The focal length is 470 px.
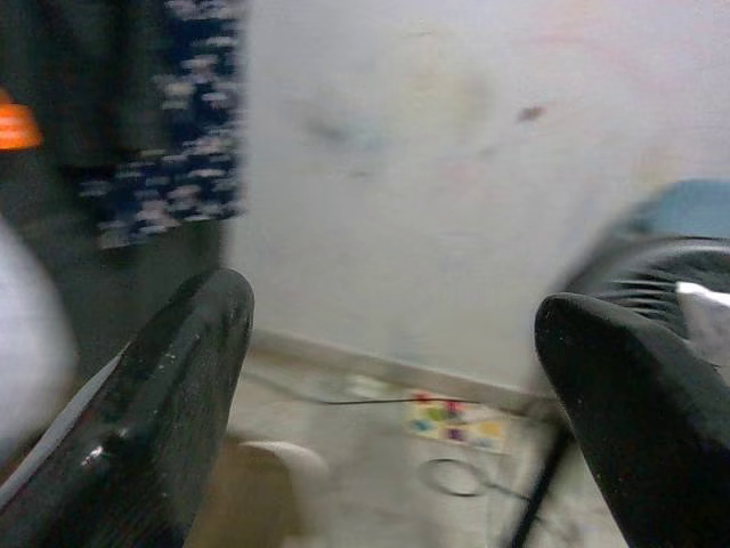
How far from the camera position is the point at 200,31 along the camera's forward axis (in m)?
0.837

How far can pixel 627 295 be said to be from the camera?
44.3 centimetres

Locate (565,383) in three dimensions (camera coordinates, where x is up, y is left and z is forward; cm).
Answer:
(-2.2, -4.0, 9.2)

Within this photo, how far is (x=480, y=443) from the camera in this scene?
3.954ft

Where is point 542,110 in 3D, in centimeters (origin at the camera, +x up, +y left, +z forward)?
(37.5, -40.4, 105.2)

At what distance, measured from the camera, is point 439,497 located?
102.6cm

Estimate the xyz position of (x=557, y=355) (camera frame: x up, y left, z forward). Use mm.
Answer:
(-17, -40, 95)

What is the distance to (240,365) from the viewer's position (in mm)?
96

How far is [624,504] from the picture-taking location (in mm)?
72

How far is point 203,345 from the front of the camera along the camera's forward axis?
0.071 meters

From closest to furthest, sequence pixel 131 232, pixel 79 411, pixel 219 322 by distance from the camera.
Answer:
pixel 79 411, pixel 219 322, pixel 131 232

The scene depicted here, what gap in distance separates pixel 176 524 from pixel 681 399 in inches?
2.88

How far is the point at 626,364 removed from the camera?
7.1 cm

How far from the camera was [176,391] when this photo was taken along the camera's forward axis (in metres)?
0.062

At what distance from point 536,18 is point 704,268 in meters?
0.761

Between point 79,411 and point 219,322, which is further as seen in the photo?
point 219,322

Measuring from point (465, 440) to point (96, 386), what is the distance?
125.4cm

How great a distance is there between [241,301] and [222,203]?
93.8 cm

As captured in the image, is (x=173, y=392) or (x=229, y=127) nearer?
(x=173, y=392)

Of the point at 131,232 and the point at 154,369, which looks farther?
the point at 131,232

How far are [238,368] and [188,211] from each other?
0.904 meters

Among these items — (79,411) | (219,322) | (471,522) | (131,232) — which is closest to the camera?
(79,411)

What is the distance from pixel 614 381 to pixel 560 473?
68.5 centimetres
